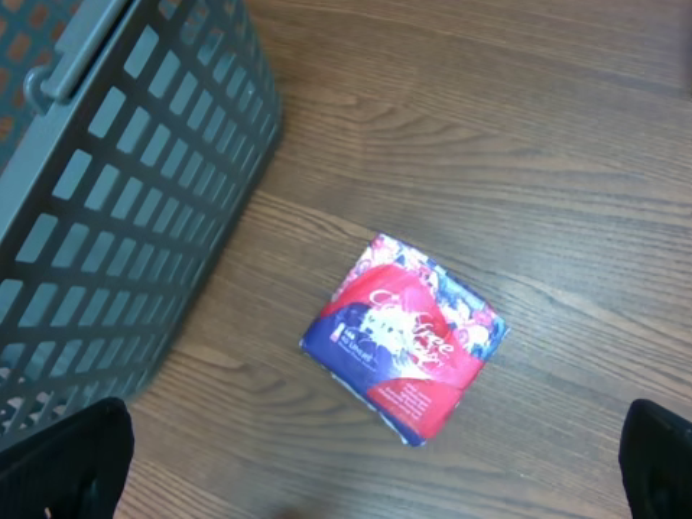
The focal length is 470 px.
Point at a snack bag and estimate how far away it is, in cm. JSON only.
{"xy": [403, 337], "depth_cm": 37.0}
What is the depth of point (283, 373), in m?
0.441
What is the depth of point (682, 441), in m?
0.074
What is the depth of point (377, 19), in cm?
48.4
